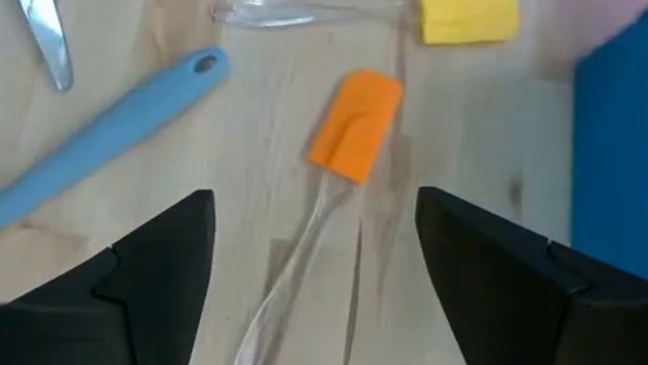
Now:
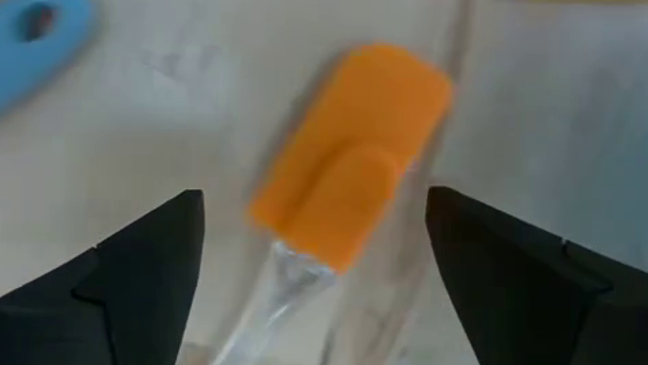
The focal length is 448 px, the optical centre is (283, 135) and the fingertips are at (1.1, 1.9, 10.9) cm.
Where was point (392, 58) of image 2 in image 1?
[371, 74]
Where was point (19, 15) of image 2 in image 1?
[198, 62]
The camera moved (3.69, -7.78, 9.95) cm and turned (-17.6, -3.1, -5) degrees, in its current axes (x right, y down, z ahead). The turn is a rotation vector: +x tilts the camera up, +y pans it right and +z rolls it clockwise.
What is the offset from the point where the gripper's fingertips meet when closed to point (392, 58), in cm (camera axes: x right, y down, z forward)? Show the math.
Match in image 1: (371, 74)
Lens distortion: small
With the camera's turn undone = (371, 74) rotated by (17.6, 3.1, 5) degrees = (418, -69)
Shift in y = -69 - 58 = -127 px
Pixels from centre = -69 - 135 = -204 px
Depth = (focal length · move down - pixels from centre · move ahead) / shift = (448 · (-7.78) - (-204) · 9.95) / (-127) = (-3485.44 - (-2029.8)) / (-127) = -1455.64 / (-127) = 11.5 cm
Right of the camera = (x - centre x) · depth / focal length = (392 - 283) · 11.5 / 448 = 2.8 cm
Down from the camera = (y - centre y) · depth / focal length = (58 - 135) · 11.5 / 448 = -2.0 cm
From the fingertips = (right, down, depth) - fingertips = (2.8, -2.0, 11.5) - (1.1, 1.9, 10.9) = (1.7, -3.9, 0.6) cm
Between the fingers? no
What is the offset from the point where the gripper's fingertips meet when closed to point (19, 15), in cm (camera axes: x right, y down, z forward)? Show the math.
Match in image 1: (198, 62)
Lens distortion: small
With the camera's turn undone = (198, 62) rotated by (17.6, 3.1, 5) degrees = (229, -97)
Shift in x = 229 - 19 = 210 px
Pixels from centre = 229 - 283 = -54 px
Depth = (focal length · move right - pixels from centre · move ahead) / shift = (448 · 3.69 - (-54) · 9.95) / 210 = (1653.12 - (-537.3)) / 210 = 2190.42 / 210 = 10.4 cm
Right of the camera = (x - centre x) · depth / focal length = (19 - 283) · 10.4 / 448 = -6.1 cm
Down from the camera = (y - centre y) · depth / focal length = (15 - 135) · 10.4 / 448 = -2.8 cm
From the fingertips = (right, down, depth) - fingertips = (-6.1, -2.8, 10.4) - (1.1, 1.9, 10.9) = (-7.2, -4.7, -0.5) cm
Between the fingers? no
